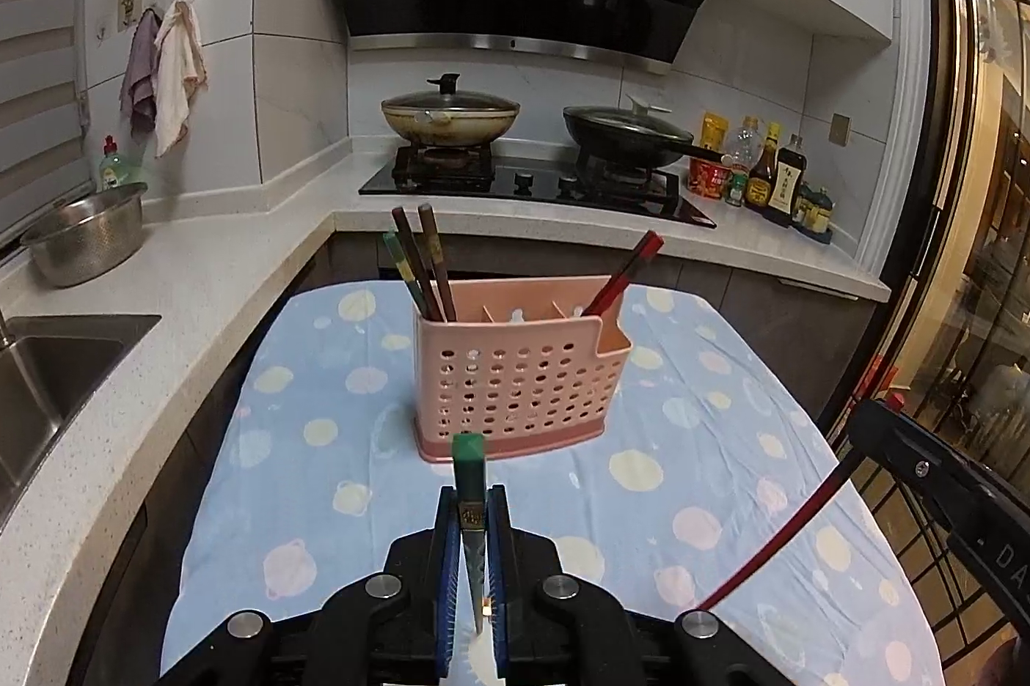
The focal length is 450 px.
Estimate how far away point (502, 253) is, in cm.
81.2
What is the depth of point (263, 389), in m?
0.46
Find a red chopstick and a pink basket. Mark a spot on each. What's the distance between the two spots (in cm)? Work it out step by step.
Red chopstick: pixel (648, 248), depth ≈ 30.2 cm
Pink basket: pixel (534, 383), depth ≈ 36.2 cm
Gap across the image ≈ 12.6 cm
Depth gap = 36.2 - 30.2 = 6.0 cm
Distance = sqrt(gap across the image^2 + depth gap^2) = sqrt(12.6^2 + 6.0^2) = 14.0 cm
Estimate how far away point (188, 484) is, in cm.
39.5
